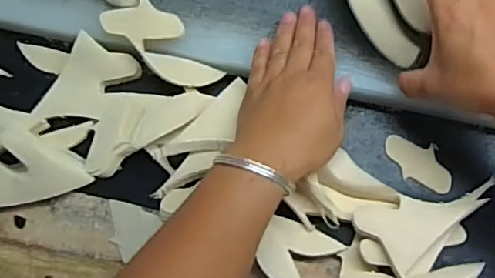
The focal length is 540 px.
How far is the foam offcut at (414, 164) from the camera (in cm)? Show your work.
Edges: (385, 148), (451, 176)
Actual size ~ 6.8 cm
Size in pixels = sqrt((451 - 385)**2 + (176 - 148)**2) = 72 px
Depth = focal length * actual size / size in pixels = 540 * 6.8 / 72 = 51.0 cm
